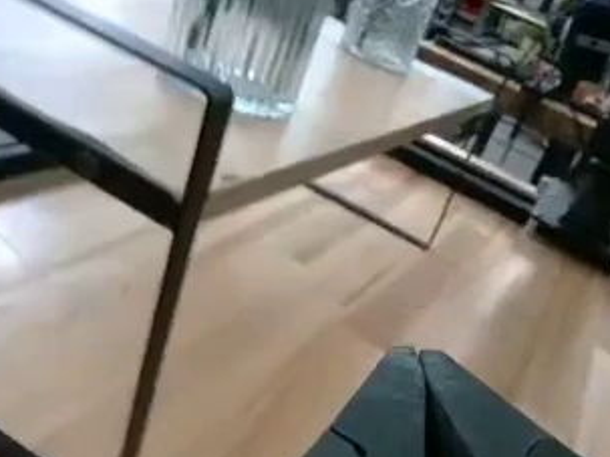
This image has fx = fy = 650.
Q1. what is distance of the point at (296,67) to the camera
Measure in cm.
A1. 28.4

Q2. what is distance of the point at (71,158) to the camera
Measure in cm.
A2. 20.9

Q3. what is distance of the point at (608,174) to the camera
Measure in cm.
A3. 69.2

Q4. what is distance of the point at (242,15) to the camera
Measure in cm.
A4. 26.1

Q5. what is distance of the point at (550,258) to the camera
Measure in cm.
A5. 66.9

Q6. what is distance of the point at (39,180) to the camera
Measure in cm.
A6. 49.1

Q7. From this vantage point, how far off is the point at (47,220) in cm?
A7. 44.5

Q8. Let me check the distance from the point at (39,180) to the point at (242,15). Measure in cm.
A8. 28.7

